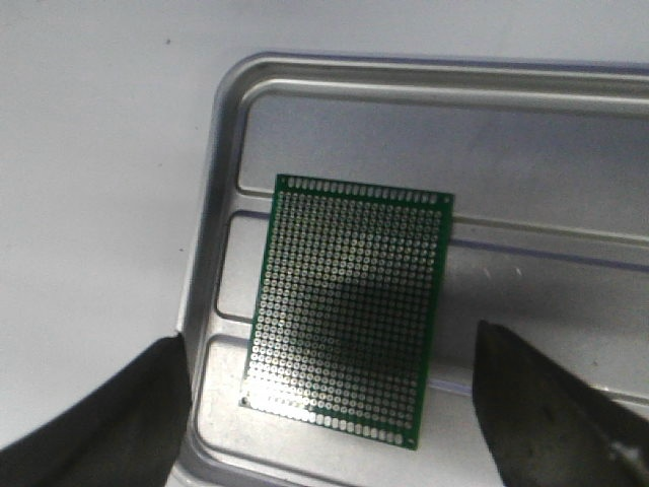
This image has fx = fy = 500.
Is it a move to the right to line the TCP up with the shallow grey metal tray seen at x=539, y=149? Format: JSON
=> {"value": true}
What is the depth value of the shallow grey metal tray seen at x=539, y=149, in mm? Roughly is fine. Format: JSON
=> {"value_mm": 156}
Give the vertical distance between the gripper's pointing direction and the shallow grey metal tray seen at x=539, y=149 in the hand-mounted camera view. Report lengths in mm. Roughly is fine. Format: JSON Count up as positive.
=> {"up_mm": 40}
